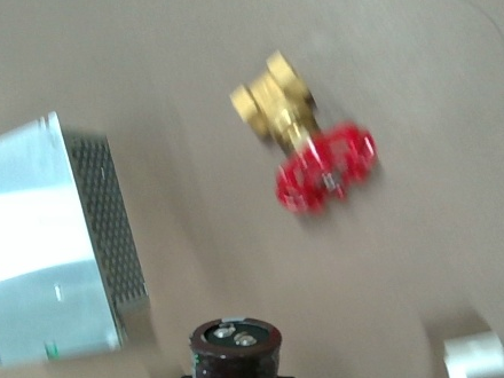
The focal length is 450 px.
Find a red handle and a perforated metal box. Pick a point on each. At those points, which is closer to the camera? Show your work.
Red handle: pixel (336, 158), depth ≈ 19.4 cm
Perforated metal box: pixel (36, 204), depth ≈ 25.1 cm
Comparison: 19.4 < 25.1
Answer: red handle
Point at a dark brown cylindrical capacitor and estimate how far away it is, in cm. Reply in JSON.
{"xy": [236, 351], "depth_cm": 13.6}
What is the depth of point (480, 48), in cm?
20.7
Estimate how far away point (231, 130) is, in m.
0.249
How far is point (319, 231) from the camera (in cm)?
24.1
